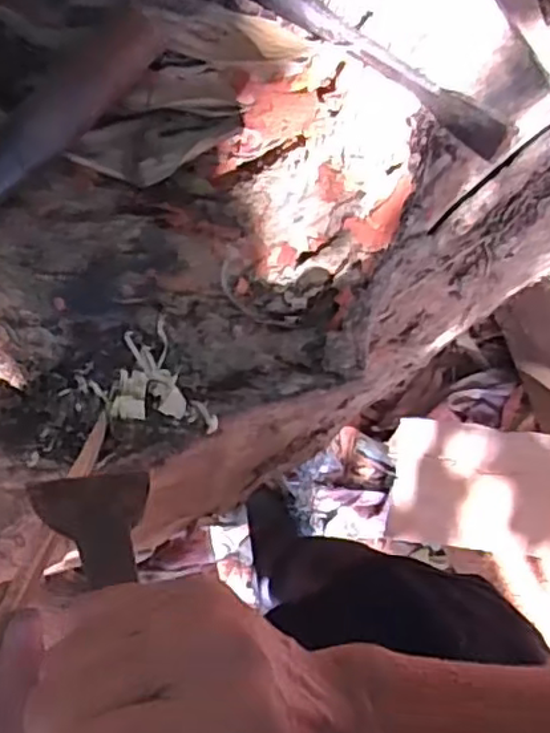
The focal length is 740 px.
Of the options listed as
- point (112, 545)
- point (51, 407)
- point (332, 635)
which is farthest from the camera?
point (332, 635)

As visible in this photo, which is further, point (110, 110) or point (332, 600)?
point (332, 600)

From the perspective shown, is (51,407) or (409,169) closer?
(51,407)

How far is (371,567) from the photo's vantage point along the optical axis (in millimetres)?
1215

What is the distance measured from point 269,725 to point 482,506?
2.936 feet

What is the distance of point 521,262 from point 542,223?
5.2cm

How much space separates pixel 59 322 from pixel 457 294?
1.153 feet

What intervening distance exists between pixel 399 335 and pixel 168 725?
48.8cm

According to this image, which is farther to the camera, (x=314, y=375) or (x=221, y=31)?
(x=221, y=31)

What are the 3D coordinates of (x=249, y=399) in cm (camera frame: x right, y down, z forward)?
(-1.5, 1.9, 42.6)

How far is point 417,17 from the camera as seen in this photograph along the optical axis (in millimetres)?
492

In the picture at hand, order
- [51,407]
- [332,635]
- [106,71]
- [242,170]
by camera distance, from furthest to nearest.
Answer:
[332,635] → [242,170] → [106,71] → [51,407]

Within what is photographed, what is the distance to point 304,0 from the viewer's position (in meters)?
0.47

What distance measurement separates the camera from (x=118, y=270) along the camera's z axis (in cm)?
41.3

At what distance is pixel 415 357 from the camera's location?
745 mm

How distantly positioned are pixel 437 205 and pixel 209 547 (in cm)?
81.8

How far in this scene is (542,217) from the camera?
0.58 m

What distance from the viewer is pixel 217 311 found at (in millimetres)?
428

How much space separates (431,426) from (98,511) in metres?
0.76

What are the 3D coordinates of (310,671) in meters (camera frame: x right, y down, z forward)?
(0.011, 0.095, 0.229)

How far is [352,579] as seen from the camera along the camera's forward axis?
1.22 m

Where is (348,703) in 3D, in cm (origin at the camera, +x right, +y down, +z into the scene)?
(2.3, 10.7, 23.2)

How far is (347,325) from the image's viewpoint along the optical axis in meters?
0.48
